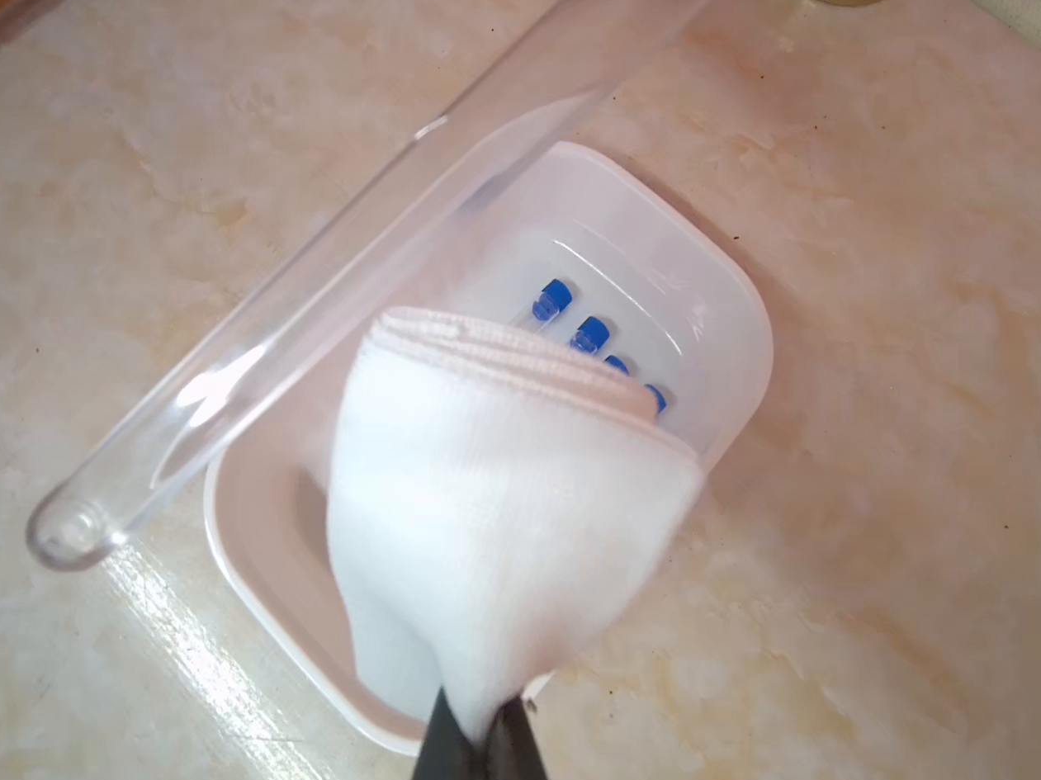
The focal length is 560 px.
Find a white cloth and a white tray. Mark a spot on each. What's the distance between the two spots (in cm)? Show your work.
White cloth: at (513, 489), depth ≈ 8.4 cm
White tray: at (579, 224), depth ≈ 30.9 cm
Difference across the image ≈ 11.7 cm
Depth difference = 30.9 - 8.4 = 22.5 cm
Total distance = √(difference across the image² + depth difference²) = √(11.7² + 22.5²) = 25.4 cm
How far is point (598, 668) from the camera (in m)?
0.28
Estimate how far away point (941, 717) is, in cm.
27.0
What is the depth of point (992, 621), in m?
0.28
